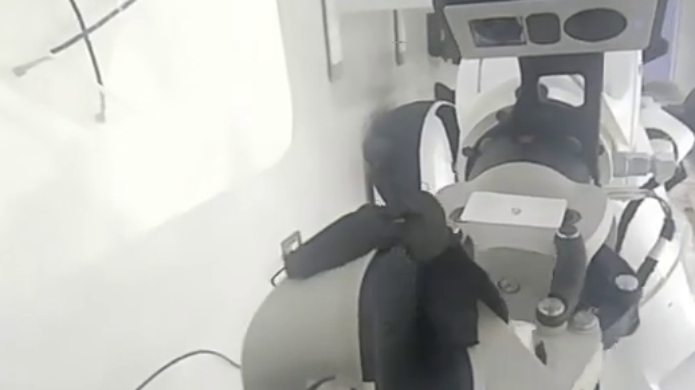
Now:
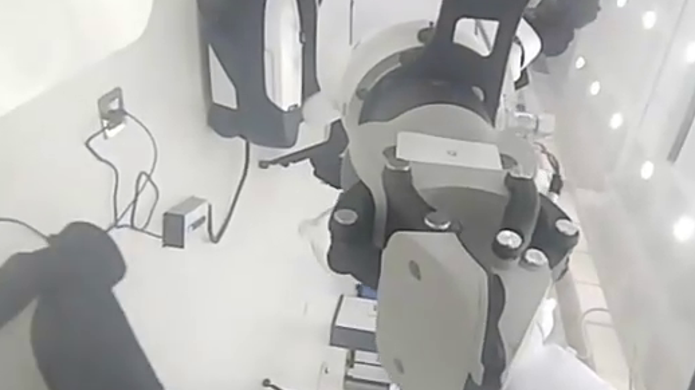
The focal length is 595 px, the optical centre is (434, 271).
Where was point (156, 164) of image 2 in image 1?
hidden
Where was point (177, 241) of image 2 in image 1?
hidden
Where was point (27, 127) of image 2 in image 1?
[224, 271]
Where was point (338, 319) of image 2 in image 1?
out of view
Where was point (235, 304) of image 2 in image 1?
out of view
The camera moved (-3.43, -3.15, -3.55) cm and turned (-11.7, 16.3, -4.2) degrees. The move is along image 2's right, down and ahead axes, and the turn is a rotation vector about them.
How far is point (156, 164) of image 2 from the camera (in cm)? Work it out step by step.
In image 1: hidden, so can't triangulate
Depth by eye ≈ 201.4 cm
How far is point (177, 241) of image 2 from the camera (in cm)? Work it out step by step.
In image 1: hidden, so can't triangulate
Depth by eye ≈ 225.9 cm
